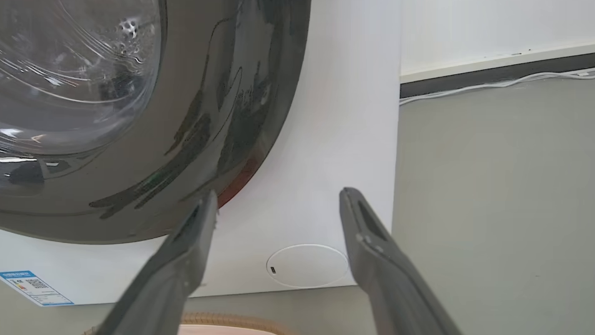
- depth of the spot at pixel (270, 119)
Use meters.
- It's roughly 0.222 m from the lens.
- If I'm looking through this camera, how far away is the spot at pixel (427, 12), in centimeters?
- 58.4 cm, roughly.
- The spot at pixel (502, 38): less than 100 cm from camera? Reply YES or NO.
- YES
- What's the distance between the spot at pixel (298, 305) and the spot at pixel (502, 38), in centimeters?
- It's about 65.4 cm.
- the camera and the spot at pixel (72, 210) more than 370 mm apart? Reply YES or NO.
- NO
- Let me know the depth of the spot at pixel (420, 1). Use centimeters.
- 56.9 cm from the camera.
